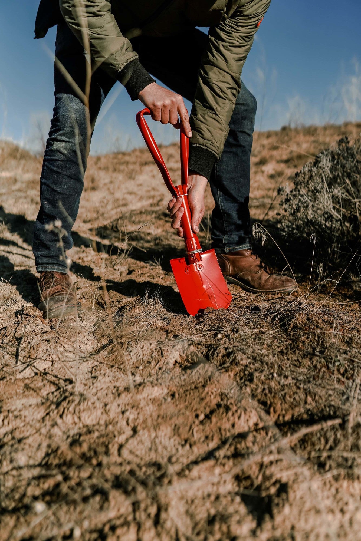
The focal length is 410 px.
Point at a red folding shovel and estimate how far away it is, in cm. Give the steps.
Location: (196, 262)
Endpoints: (146, 108), (209, 306)
Apparent size = sqrt((209 - 146)**2 + (306 - 108)**2) = 208 px
Real size ~ 58.4 cm
Depth = focal length * real size / apparent size = 410 * 58.4 / 208 = 115.1 cm
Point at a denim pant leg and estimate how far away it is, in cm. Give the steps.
Location: (65, 152)
Endpoints: (49, 269), (69, 29)
Apparent size = sqrt((69 - 49)**2 + (269 - 29)**2) = 241 px
Real size ~ 67.8 cm
Depth = focal length * real size / apparent size = 410 * 67.8 / 241 = 115.3 cm
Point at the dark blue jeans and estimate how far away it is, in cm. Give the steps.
Location: (76, 144)
Endpoints: (43, 159), (253, 125)
Apparent size = sqrt((253 - 43)**2 + (159 - 125)**2) = 213 px
Real size ~ 62.2 cm
Depth = focal length * real size / apparent size = 410 * 62.2 / 213 = 119.7 cm
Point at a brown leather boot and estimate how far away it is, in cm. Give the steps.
Location: (252, 273)
Endpoints: (217, 257), (294, 290)
Apparent size = sqrt((294 - 217)**2 + (290 - 257)**2) = 84 px
Real size ~ 27.1 cm
Depth = focal length * real size / apparent size = 410 * 27.1 / 84 = 132.3 cm
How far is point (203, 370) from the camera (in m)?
0.873
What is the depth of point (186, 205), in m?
1.108
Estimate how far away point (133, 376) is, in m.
0.879
